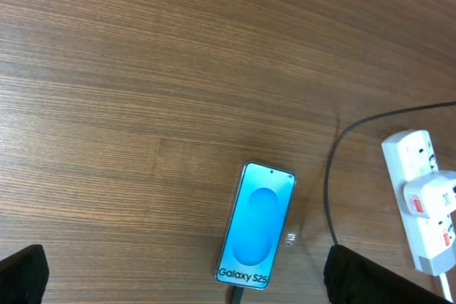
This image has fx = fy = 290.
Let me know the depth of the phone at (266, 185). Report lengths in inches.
13.4 in

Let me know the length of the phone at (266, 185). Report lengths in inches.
5.7 in

